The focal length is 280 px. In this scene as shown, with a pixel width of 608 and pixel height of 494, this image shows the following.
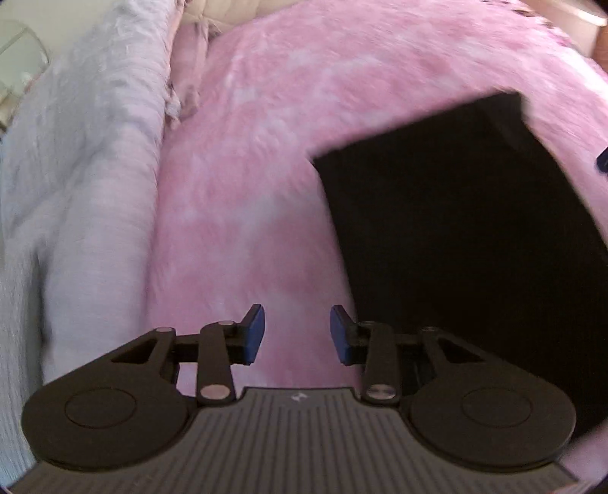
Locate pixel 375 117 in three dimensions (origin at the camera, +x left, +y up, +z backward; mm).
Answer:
(-94, 173, -329)

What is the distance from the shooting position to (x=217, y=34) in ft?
1.99

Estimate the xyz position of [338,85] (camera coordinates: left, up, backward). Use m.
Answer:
(-0.055, 0.255, -0.380)

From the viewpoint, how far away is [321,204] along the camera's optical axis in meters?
0.31

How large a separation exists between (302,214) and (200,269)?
14.4 cm

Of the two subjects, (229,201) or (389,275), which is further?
(229,201)

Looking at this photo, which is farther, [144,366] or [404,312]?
[404,312]

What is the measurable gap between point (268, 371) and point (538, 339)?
0.846 ft

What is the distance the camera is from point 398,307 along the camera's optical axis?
0.787 feet

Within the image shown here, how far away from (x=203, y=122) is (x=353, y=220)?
0.37 m

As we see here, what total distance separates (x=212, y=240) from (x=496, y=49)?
0.57m

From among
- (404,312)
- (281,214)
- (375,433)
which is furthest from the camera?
(281,214)

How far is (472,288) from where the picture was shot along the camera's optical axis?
0.22m

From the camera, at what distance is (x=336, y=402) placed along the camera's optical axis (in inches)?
2.38

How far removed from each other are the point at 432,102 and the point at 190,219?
1.213 ft

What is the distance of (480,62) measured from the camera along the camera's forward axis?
0.31 m

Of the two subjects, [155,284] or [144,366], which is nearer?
[144,366]

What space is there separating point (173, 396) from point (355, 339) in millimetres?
69

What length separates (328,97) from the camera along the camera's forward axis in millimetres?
376

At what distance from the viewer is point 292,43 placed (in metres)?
0.49

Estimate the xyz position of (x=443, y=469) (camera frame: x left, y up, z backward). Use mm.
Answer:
(-26, -41, -37)

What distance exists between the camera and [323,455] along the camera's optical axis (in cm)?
4.4

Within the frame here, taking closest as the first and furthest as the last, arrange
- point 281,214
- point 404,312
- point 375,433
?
point 375,433 → point 404,312 → point 281,214
